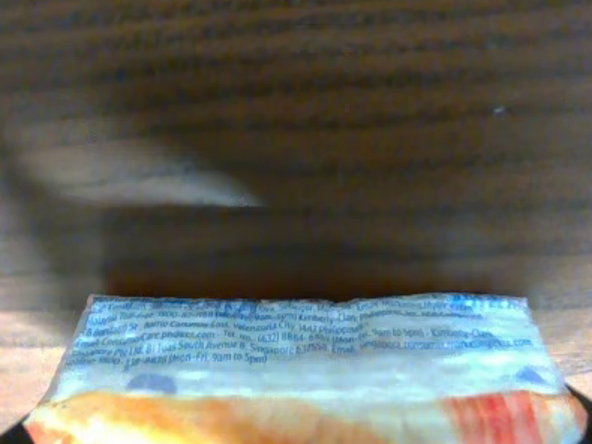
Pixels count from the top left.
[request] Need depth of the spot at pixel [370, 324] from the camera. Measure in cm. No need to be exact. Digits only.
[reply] 8
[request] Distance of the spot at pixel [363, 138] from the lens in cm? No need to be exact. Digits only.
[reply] 7
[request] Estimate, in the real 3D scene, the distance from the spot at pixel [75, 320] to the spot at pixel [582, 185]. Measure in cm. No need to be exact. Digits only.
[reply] 9
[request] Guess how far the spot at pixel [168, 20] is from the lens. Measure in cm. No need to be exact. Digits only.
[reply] 6
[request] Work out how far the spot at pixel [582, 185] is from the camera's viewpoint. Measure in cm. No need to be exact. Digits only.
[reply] 7
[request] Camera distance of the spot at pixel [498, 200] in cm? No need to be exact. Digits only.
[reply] 7
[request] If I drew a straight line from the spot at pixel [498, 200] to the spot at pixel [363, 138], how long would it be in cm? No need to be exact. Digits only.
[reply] 2
